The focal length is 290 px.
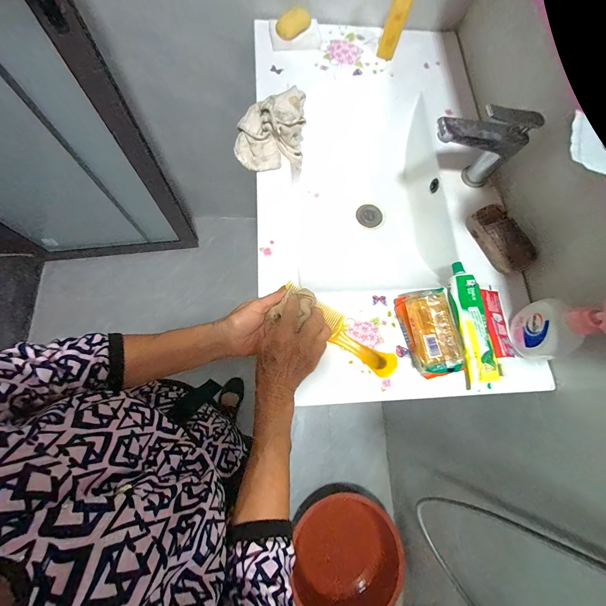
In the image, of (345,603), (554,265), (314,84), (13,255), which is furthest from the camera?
(13,255)

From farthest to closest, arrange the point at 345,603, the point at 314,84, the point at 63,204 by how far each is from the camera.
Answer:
the point at 63,204, the point at 345,603, the point at 314,84

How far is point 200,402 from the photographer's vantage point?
43.9cm

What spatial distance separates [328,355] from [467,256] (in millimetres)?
315

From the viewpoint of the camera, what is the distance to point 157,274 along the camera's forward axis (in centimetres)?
131.3

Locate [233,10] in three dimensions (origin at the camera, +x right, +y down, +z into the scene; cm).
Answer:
(-15.6, -65.6, 65.2)

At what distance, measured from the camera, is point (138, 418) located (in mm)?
288

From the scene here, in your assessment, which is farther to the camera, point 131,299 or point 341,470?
point 131,299

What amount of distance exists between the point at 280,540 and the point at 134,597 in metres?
0.16

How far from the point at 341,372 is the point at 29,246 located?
139.2 centimetres

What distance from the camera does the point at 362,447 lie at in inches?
45.97

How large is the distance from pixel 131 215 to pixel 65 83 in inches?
19.69

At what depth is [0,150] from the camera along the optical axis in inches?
33.41

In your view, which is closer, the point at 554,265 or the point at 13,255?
the point at 554,265

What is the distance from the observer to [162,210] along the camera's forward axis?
1.19m

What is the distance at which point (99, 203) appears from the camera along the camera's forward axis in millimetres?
1106

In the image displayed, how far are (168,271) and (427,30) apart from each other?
121.1 cm

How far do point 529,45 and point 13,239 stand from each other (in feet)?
5.42

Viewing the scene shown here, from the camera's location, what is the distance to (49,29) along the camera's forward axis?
58.0 cm

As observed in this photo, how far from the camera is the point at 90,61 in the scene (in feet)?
2.23

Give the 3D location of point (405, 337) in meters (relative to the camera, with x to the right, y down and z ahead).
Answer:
(0.164, 0.055, 0.465)

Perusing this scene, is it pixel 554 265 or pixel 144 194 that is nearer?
pixel 554 265

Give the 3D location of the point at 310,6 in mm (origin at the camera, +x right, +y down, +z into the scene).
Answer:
(16, -651, 638)
